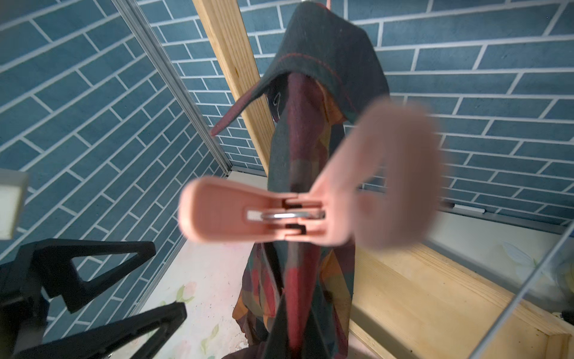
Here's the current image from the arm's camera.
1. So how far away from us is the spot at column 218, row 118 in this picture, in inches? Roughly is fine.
26
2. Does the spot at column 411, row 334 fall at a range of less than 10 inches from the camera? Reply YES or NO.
NO
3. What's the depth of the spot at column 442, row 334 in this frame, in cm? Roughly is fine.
40
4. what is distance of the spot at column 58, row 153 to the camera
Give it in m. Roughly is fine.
0.41
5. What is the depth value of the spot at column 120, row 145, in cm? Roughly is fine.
50
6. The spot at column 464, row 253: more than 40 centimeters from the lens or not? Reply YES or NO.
YES
